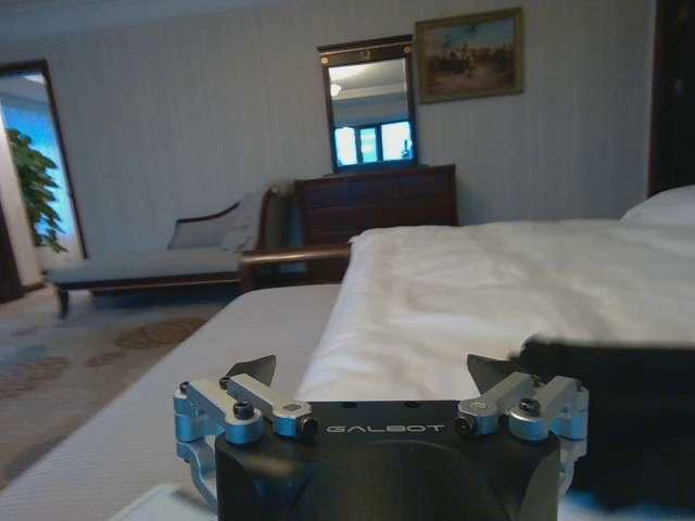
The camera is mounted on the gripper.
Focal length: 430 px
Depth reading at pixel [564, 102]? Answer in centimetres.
approximately 331 centimeters

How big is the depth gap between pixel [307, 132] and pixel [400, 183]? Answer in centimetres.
approximately 47 centimeters

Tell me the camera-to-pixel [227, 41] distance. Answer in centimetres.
approximately 343 centimeters

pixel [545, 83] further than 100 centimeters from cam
yes

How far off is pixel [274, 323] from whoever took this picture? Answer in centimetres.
approximately 122 centimeters

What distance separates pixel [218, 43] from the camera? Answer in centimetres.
approximately 344 centimeters

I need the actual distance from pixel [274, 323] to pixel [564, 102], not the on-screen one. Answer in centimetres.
approximately 315 centimeters

